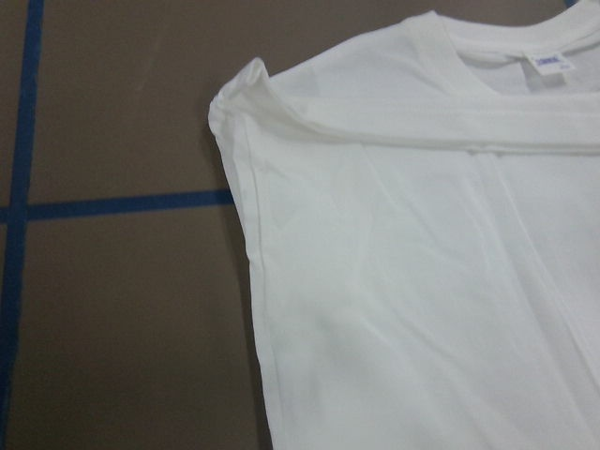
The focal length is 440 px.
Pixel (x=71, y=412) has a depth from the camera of 0.204 metres.
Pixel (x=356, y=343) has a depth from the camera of 0.220 metres.
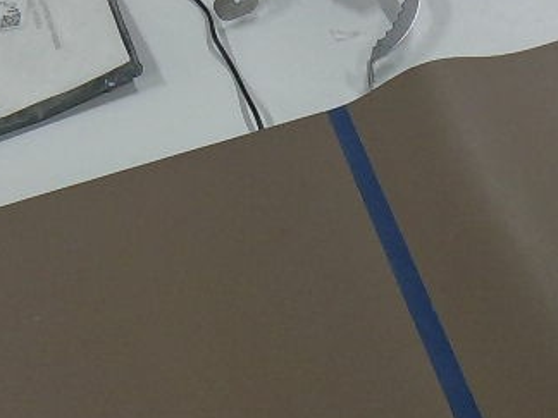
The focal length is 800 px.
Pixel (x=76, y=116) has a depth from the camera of 0.592 metres.
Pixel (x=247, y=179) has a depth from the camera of 0.391 metres.
